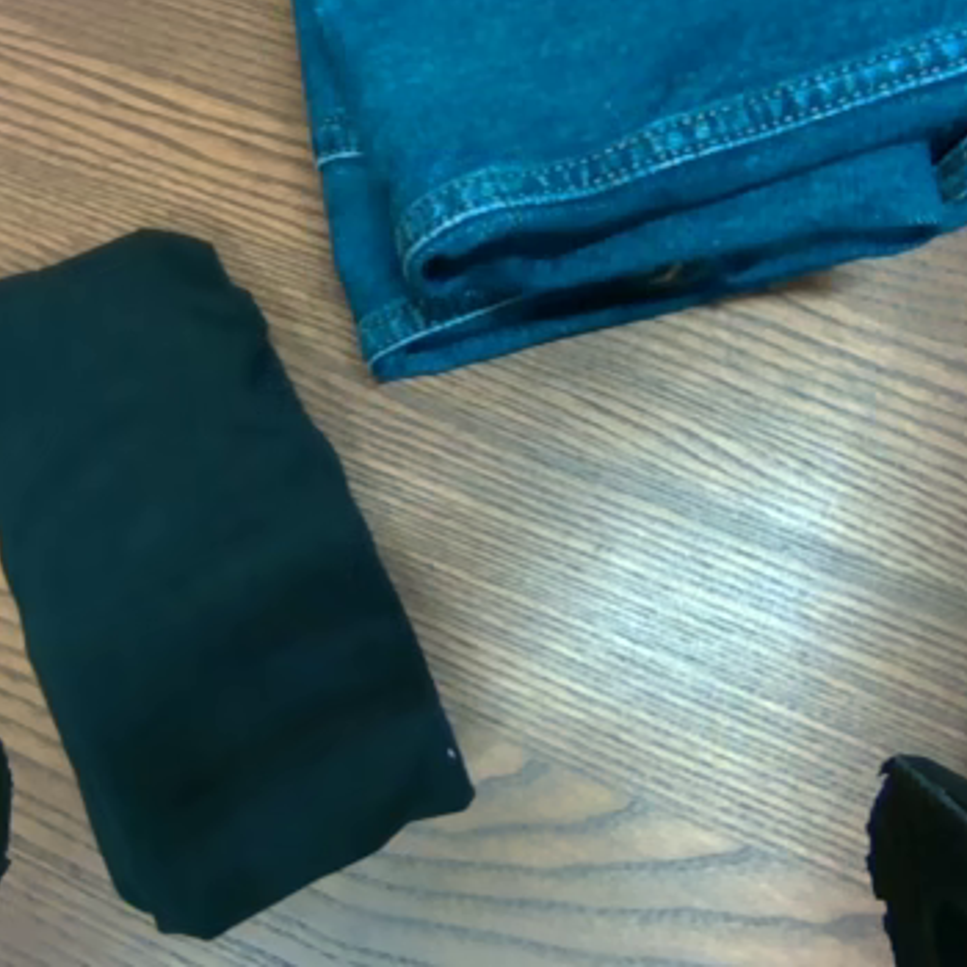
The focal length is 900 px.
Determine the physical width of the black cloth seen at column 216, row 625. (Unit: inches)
~3.9 in
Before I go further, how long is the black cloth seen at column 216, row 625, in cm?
~18.5 cm
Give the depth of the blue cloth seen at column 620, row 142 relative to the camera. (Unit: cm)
~21.9 cm
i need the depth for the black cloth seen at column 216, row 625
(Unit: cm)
~24.0 cm
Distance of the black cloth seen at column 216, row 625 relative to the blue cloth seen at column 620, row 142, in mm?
~161 mm
